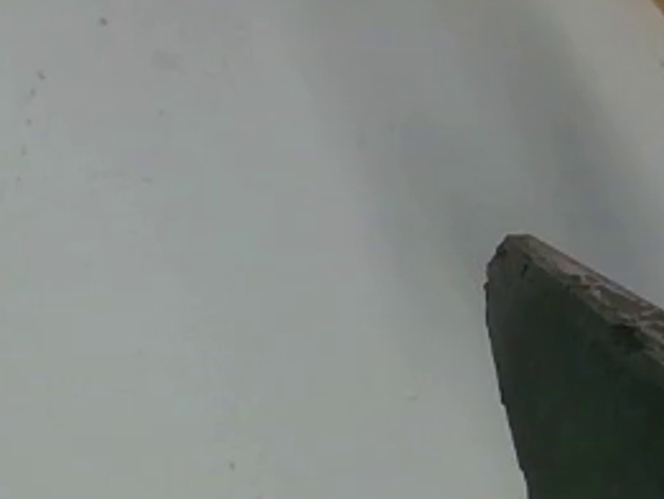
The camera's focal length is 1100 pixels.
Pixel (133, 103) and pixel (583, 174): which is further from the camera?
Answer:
Pixel (583, 174) is deeper.
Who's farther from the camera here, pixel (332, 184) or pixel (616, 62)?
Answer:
Pixel (616, 62) is the farther one.
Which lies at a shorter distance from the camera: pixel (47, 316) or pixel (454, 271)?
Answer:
I'd say pixel (47, 316).
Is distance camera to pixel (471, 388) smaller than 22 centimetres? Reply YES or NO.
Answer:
NO
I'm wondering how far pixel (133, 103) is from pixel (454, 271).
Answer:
Roughly 17.2 centimetres.
